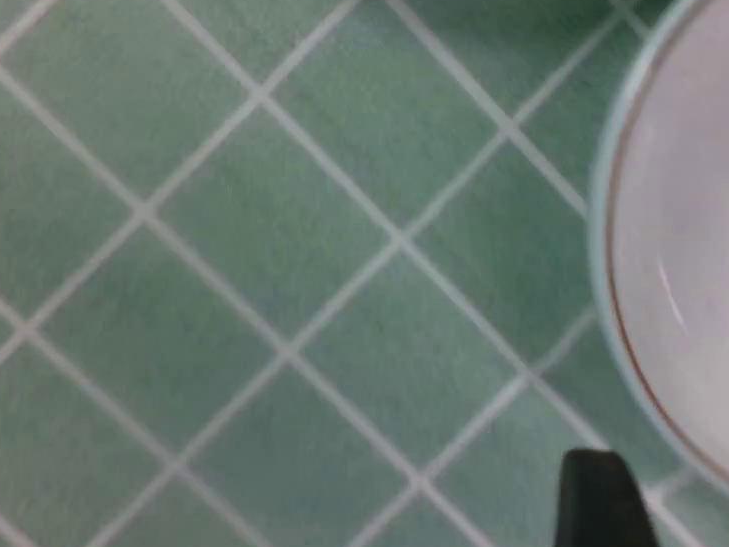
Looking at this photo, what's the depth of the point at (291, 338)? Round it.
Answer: 0.23 metres
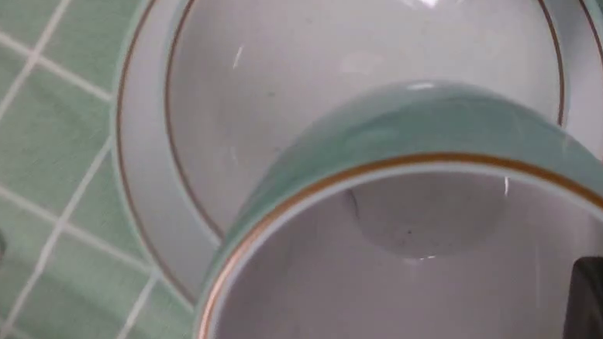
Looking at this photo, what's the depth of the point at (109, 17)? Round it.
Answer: 0.27 metres
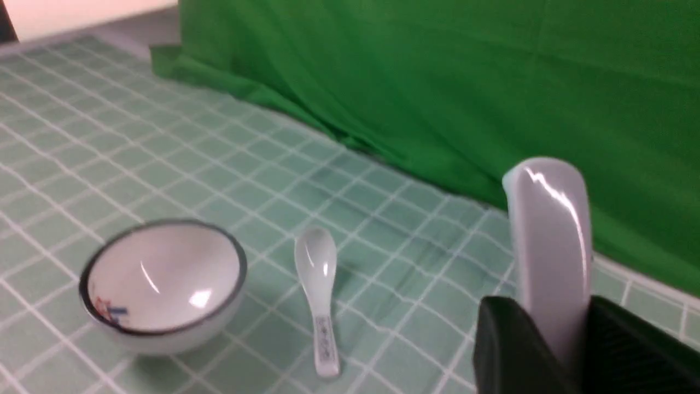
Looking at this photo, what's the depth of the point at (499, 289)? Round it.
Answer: 0.45 metres
